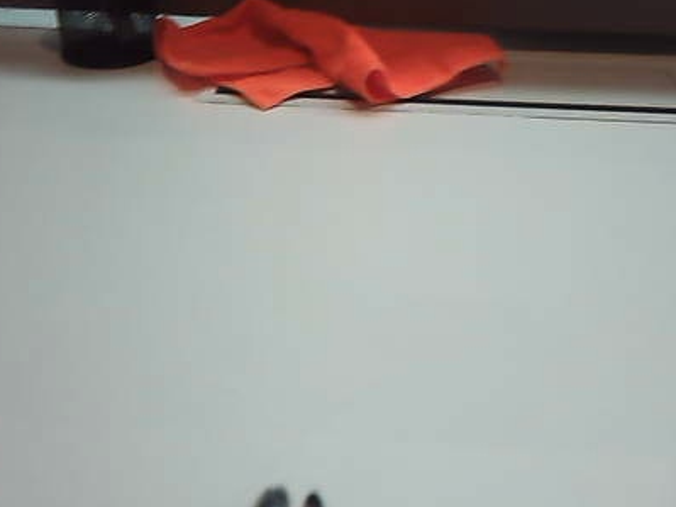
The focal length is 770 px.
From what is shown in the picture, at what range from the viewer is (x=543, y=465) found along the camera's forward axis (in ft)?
0.973

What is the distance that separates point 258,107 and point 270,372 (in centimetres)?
29.6

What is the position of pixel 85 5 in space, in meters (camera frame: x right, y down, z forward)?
(-0.209, -0.205, 0.638)

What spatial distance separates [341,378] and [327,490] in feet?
0.193

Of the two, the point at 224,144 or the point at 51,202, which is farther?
the point at 224,144

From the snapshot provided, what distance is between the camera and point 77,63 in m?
0.665

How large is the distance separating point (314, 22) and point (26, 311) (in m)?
0.365

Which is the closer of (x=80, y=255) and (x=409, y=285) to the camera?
(x=409, y=285)

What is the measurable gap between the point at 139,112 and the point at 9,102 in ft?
0.342

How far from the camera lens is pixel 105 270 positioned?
0.407m

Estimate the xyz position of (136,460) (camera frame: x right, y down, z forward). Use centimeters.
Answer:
(-7.7, 7.9, 30.2)

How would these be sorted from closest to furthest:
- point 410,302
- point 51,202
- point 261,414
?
point 261,414
point 410,302
point 51,202

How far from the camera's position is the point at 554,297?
38.4cm

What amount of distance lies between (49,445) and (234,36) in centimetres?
44.9

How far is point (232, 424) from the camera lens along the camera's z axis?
1.036 feet

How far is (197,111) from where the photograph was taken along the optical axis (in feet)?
1.914

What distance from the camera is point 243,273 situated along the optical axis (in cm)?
40.3

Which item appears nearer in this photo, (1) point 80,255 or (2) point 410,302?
(2) point 410,302

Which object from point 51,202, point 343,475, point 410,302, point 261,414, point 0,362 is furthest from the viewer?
point 51,202

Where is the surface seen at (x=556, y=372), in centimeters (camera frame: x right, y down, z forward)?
(9.7, 5.2, 33.9)

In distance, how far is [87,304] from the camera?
384 millimetres

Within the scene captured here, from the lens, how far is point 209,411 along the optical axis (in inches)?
12.70

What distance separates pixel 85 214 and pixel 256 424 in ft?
0.663
